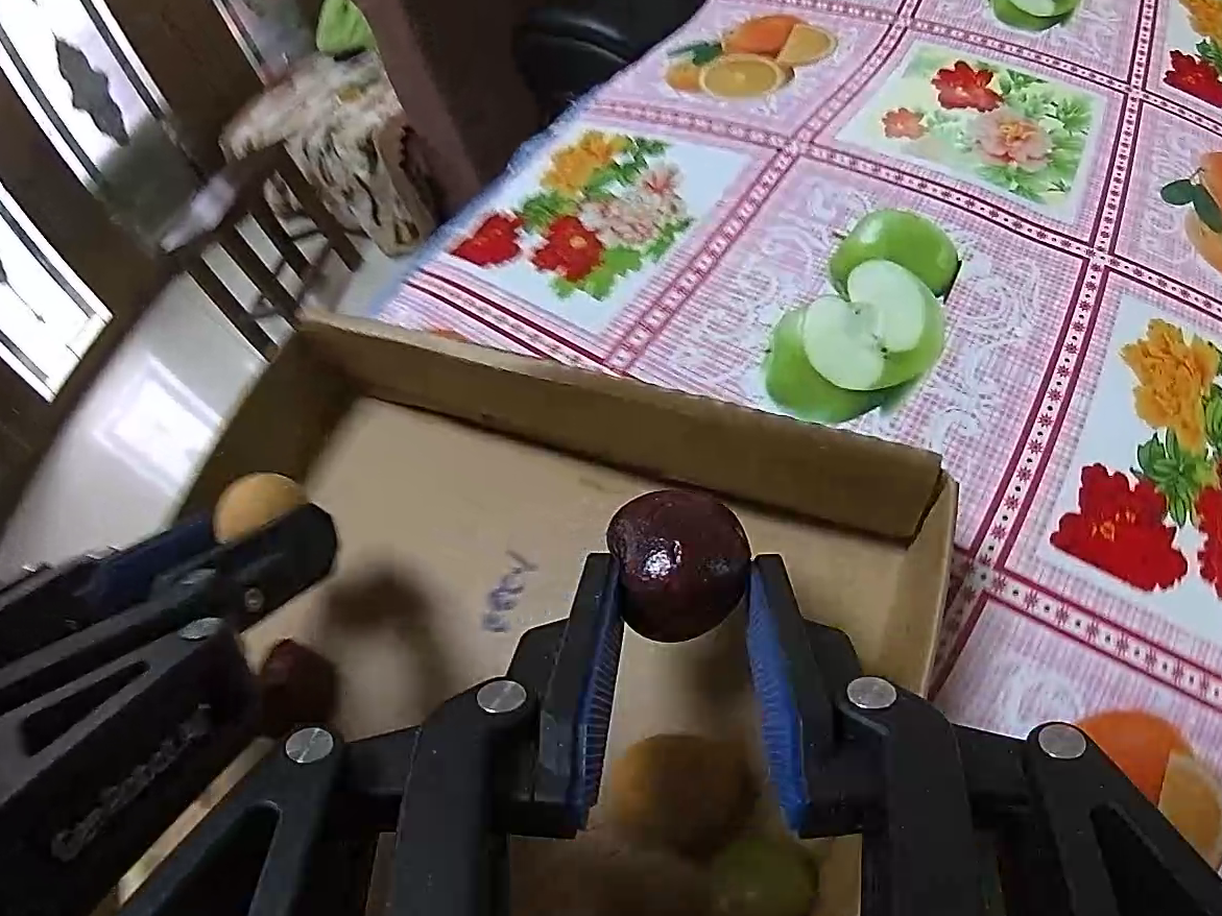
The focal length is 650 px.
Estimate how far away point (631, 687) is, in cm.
14.1
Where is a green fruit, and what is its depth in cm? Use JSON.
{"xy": [762, 881], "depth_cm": 10.0}
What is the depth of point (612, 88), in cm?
29.3
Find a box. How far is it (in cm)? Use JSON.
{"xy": [663, 422], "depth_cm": 14.7}
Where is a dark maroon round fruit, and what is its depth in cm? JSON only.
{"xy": [680, 564], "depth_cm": 11.1}
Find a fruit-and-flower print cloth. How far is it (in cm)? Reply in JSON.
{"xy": [976, 192], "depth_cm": 20.7}
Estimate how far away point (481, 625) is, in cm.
15.6
